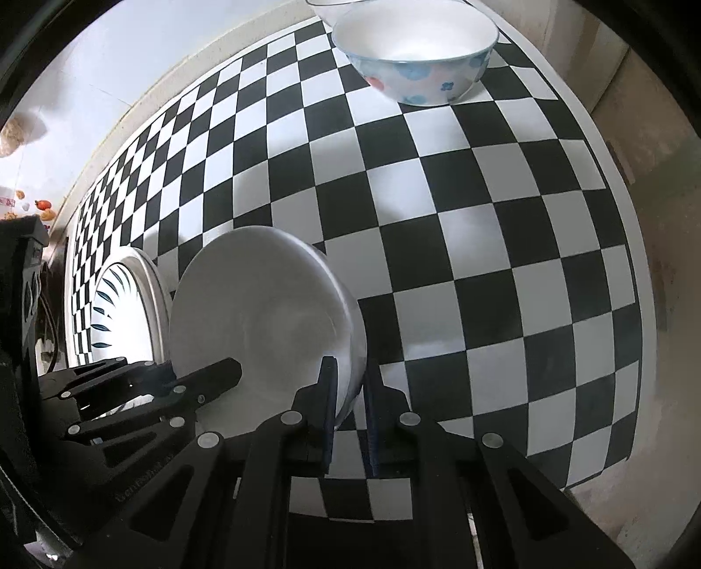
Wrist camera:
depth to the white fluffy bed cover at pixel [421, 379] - Can't see any white fluffy bed cover.
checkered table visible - True.
